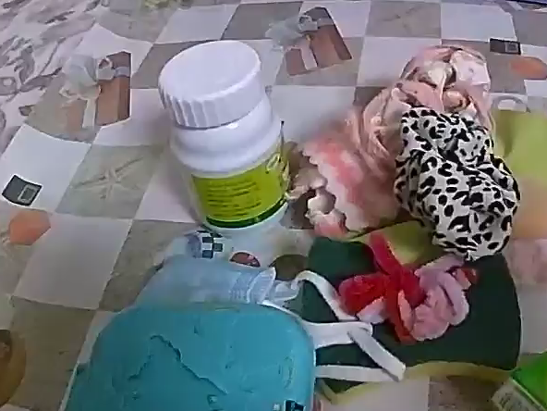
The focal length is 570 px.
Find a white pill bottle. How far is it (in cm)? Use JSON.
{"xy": [225, 127], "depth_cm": 26.1}
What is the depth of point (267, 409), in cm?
17.5
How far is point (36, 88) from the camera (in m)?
0.458
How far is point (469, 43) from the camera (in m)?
0.410
